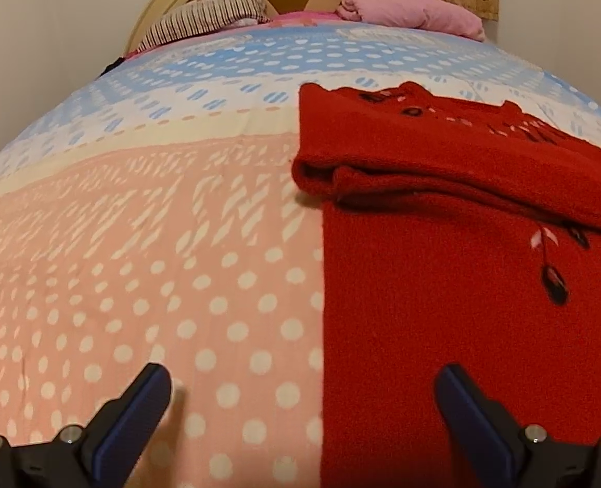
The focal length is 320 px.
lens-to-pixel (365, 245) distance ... 15 cm
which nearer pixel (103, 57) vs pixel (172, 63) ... Pixel (172, 63)
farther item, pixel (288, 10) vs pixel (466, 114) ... Pixel (288, 10)
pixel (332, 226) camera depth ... 16 cm
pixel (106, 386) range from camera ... 11 cm
